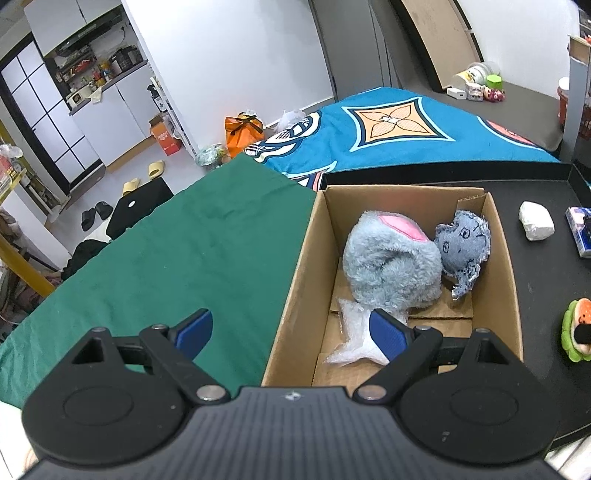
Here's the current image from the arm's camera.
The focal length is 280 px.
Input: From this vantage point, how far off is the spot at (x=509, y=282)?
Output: 13.8 cm
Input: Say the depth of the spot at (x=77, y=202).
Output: 203.2 cm
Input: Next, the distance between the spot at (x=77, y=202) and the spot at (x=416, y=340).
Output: 290.3 cm
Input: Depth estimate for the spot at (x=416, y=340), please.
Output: 8.4 cm
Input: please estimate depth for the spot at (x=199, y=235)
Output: 42.3 cm
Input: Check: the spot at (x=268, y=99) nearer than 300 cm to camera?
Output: Yes
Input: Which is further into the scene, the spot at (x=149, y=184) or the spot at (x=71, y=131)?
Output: The spot at (x=71, y=131)
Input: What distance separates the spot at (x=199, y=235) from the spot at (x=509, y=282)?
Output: 40.9 cm
